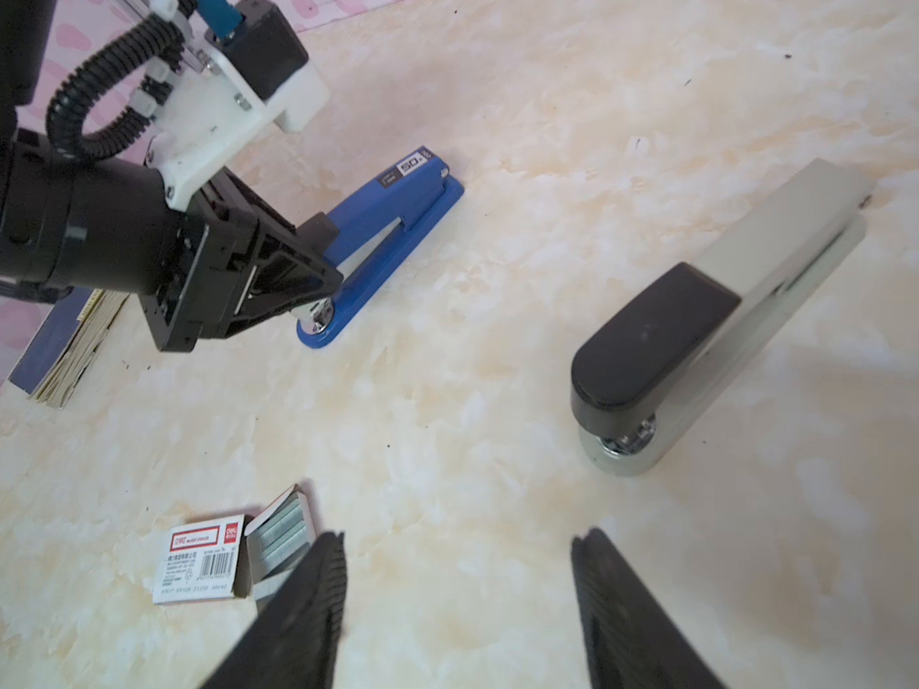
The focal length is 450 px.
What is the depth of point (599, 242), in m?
0.252
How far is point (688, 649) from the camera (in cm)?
6.3
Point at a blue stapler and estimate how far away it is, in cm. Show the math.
Location: (400, 205)
Edges: (329, 212), (393, 270)
Span in the image = sqrt((393 - 329)^2 + (270 - 212)^2) = 86 px
Physical span: about 5.6 cm
Depth = focal length * physical span / span in the image = 450 * 5.6 / 86 = 29.3 cm
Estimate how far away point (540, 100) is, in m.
0.322
